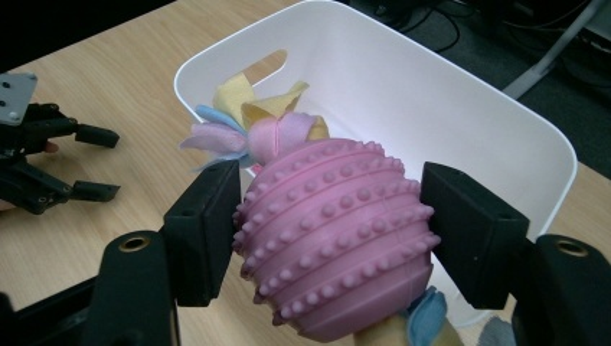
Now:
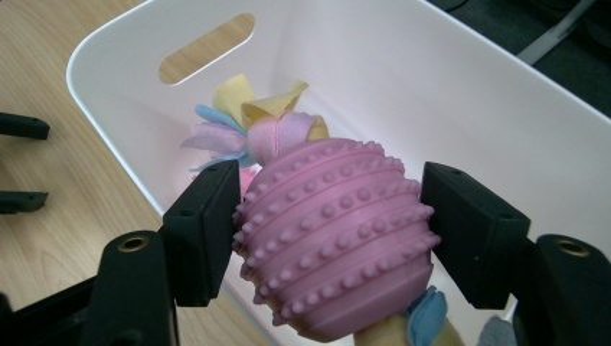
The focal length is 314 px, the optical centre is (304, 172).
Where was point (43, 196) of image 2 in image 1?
[116, 189]
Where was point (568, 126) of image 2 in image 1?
[515, 121]
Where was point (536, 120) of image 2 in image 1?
[495, 119]
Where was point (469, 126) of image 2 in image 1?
[449, 128]
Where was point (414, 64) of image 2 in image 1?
[407, 84]
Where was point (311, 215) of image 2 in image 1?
moved
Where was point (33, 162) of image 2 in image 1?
[104, 165]
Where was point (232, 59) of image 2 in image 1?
[269, 83]
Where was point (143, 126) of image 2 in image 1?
hidden
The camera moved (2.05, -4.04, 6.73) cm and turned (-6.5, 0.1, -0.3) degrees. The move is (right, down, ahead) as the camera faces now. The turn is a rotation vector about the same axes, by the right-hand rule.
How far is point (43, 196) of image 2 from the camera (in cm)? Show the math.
Match in image 1: (116, 189)
Lens distortion: small
With the camera's turn undone = (116, 189) rotated by (6.5, -0.1, 0.3) degrees = (115, 152)
Shift in x = 115 - 43 = 72 px
Pixels from centre = 115 - 304 = -189 px
Depth = (focal length * move right - pixels from centre * move ahead) / shift = (314 * 2.05 - (-189) * 6.73) / 72 = (643.7 - (-1271.97)) / 72 = 1915.67 / 72 = 26.6 cm
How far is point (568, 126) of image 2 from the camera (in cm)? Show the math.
Match in image 1: (515, 121)
Lens distortion: small
With the camera's turn undone = (515, 121) rotated by (6.5, -0.1, 0.3) degrees = (520, 85)
Shift in x = 520 - 568 = -48 px
Pixels from centre = 520 - 304 = 216 px
Depth = (focal length * move right - pixels from centre * move ahead) / shift = (314 * 2.05 - 216 * 6.73) / (-48) = (643.7 - 1453.68) / (-48) = -809.98 / (-48) = 16.9 cm
